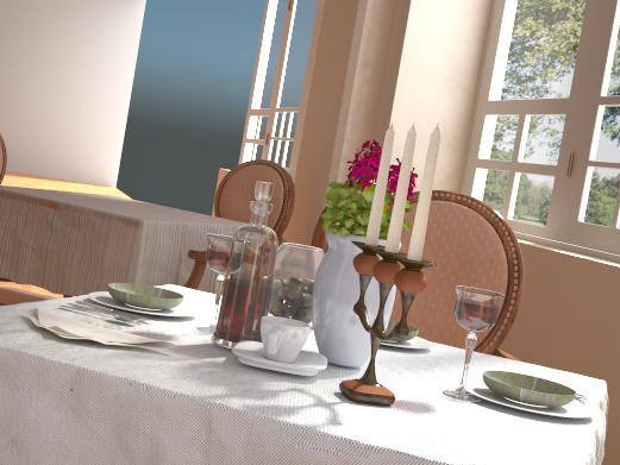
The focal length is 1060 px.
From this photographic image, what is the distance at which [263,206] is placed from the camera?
4.54 feet

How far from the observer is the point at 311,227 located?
4652mm

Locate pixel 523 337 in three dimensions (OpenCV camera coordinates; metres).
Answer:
(0.68, 0.33, 3.46)

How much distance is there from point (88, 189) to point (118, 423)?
15746 millimetres

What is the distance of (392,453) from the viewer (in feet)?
3.38

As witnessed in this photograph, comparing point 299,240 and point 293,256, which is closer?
point 293,256

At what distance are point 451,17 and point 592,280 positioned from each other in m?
1.62

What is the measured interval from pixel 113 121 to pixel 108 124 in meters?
0.09

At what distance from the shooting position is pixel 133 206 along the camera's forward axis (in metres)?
3.93

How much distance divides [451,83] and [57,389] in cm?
345

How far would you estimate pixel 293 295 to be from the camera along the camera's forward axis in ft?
4.83

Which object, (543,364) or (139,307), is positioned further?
(543,364)

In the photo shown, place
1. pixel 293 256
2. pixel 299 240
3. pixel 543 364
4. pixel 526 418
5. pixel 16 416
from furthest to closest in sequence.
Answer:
pixel 299 240 > pixel 543 364 > pixel 293 256 > pixel 526 418 > pixel 16 416

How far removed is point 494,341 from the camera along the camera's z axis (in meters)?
2.26

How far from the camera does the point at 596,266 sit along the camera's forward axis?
123 inches

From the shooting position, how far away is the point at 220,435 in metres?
1.08

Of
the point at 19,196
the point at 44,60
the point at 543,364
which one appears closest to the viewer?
the point at 543,364

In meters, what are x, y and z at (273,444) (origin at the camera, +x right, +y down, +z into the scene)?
(-0.04, 0.21, 1.06)

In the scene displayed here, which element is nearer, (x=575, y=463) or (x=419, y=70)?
(x=575, y=463)

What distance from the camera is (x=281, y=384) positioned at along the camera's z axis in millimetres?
1236

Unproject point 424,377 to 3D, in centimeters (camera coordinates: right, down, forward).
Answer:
(15, 20, 145)

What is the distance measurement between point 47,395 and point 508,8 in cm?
347

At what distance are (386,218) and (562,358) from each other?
201 centimetres
